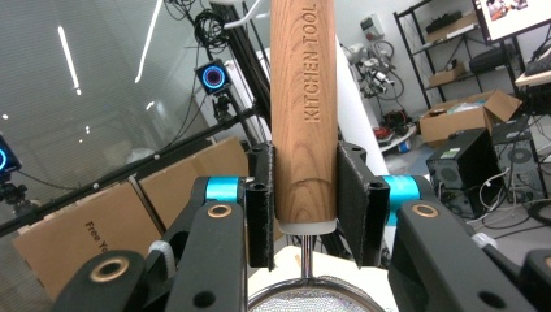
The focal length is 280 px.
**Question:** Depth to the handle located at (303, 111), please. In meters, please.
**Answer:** Approximately 0.096 m

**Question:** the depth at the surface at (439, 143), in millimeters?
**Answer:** Approximately 2290 mm

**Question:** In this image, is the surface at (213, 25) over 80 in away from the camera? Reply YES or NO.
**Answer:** NO

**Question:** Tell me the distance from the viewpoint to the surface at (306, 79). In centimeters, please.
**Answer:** Approximately 9.7 cm

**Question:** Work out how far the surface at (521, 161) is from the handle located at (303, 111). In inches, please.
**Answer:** Approximately 65.1 in

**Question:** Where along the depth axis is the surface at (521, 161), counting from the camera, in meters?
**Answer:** Approximately 1.300 m

